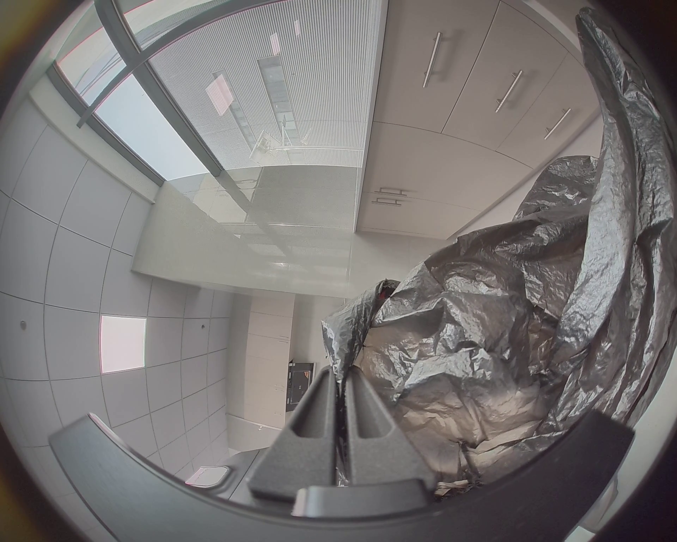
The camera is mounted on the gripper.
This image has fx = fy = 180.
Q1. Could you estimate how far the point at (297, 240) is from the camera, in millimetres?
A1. 1193 mm

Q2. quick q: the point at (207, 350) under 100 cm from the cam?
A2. no

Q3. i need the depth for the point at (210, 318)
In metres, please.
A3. 2.312 m

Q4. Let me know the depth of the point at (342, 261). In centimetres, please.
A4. 116.3 cm

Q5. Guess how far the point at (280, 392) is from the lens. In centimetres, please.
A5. 232.0 cm

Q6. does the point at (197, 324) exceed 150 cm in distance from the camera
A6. yes

